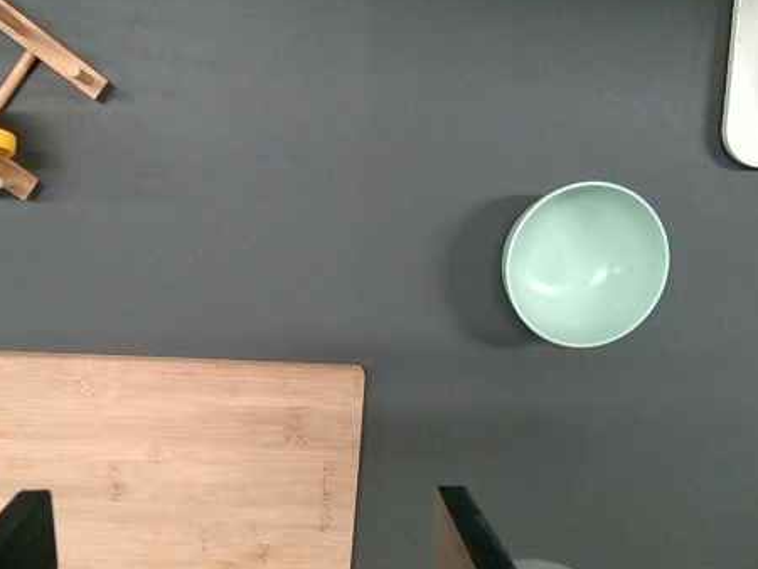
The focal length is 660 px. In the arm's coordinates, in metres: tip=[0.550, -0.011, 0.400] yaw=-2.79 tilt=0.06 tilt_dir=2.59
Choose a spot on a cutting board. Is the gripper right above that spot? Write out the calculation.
Cutting board: pixel (199, 477)
Going straight down, the gripper lands at: (260, 293)
Gap right in the image ~ -0.057 m
Gap up in the image ~ -0.162 m
Image right, in the arm's axes = (cos(yaw), sin(yaw)) = (cos(-2.79), sin(-2.79)) = (-0.939, -0.344)
Image up, in the arm's axes = (-sin(yaw), cos(yaw)) = (0.344, -0.939)
Move = gap right * image right + gap up * image up = -0.057 * (-0.939, -0.344) + (-0.162) * (0.344, -0.939) = (-0.002, 0.172) m
Goal = tip + move = (0.550, -0.011) + (-0.002, 0.172) = (0.548, 0.161) m
Length of the move = sqrt((-0.002)**2 + 0.172**2) = 0.172 m
Lined up (within 0.02 m)? 0.172 >= 0.02, so no
